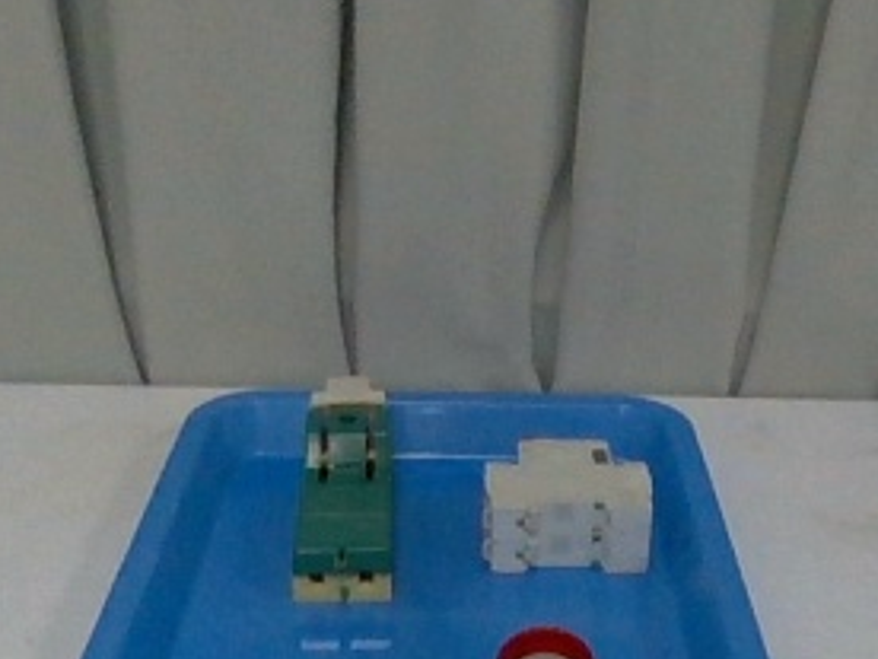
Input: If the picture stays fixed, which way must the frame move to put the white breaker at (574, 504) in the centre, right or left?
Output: right
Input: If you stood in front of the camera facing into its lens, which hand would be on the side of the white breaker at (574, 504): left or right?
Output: left
